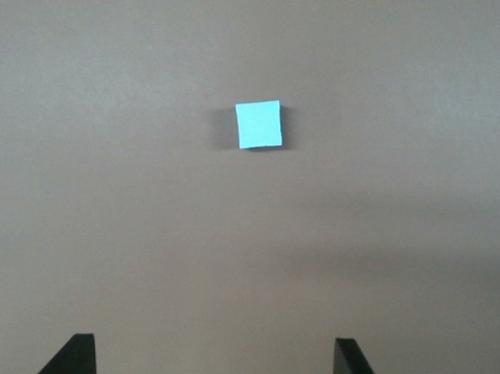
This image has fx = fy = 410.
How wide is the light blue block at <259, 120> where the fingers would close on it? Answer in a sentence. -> Width-wise, the light blue block at <259, 120> comes in at 57mm.
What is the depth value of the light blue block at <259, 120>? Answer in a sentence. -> In camera coordinates, the light blue block at <259, 120> has a depth of 550mm.
